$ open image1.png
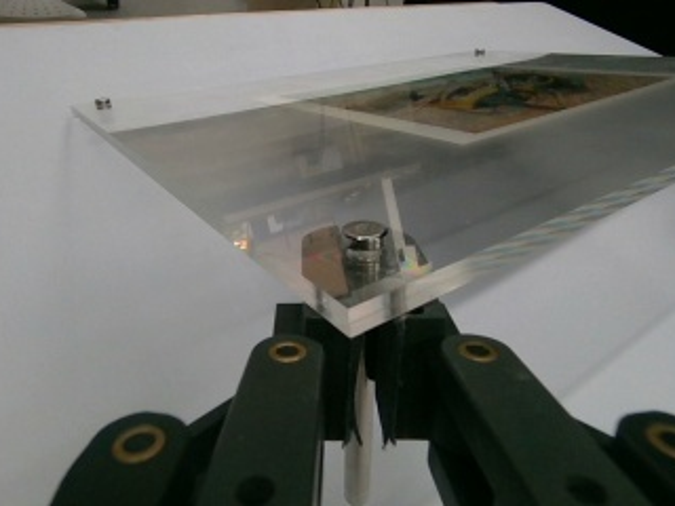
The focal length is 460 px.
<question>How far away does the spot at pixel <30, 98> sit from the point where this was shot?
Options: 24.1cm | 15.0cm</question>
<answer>24.1cm</answer>
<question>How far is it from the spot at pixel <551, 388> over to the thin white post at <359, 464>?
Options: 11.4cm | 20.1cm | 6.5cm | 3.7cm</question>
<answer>11.4cm</answer>
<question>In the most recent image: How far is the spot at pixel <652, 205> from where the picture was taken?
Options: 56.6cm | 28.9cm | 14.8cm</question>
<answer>28.9cm</answer>
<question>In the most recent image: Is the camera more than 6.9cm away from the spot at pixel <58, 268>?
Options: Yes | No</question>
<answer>Yes</answer>
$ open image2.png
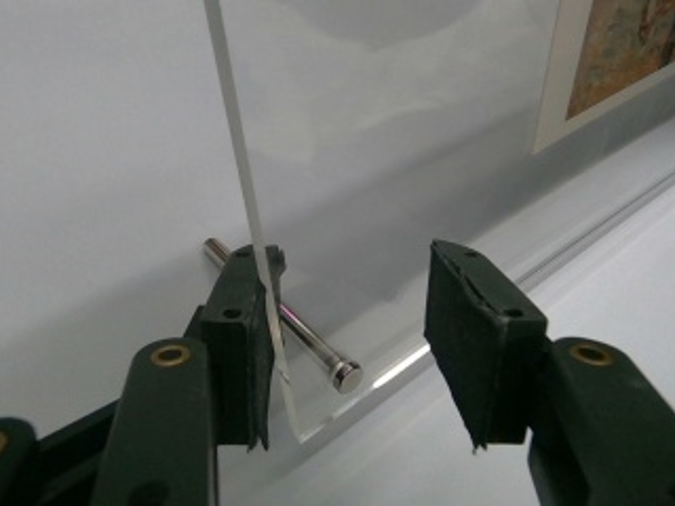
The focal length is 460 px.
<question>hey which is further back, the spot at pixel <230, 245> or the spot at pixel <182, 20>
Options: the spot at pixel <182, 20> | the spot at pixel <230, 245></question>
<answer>the spot at pixel <182, 20></answer>
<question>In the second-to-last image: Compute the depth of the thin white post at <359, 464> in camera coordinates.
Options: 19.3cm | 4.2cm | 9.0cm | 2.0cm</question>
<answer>9.0cm</answer>
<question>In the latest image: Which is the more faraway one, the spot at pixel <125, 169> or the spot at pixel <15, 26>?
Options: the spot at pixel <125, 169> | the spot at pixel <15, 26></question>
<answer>the spot at pixel <15, 26></answer>
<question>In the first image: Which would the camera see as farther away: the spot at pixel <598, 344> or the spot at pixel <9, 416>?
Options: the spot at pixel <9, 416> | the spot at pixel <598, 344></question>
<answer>the spot at pixel <598, 344></answer>
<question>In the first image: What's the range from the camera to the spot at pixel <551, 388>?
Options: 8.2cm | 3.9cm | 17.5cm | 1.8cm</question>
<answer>17.5cm</answer>
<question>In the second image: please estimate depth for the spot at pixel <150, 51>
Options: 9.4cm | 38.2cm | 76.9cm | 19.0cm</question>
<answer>19.0cm</answer>
